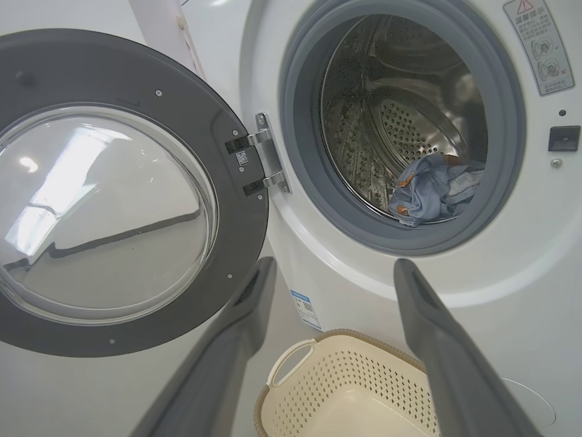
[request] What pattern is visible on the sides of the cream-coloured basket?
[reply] Rows of small holes
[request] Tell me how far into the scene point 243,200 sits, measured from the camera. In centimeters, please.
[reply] 49.1 centimetres
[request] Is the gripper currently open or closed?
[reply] The gripper is open.
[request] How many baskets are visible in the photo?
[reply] There is one basket visible.
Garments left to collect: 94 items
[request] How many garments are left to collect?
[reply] There are 94 items left to collect.
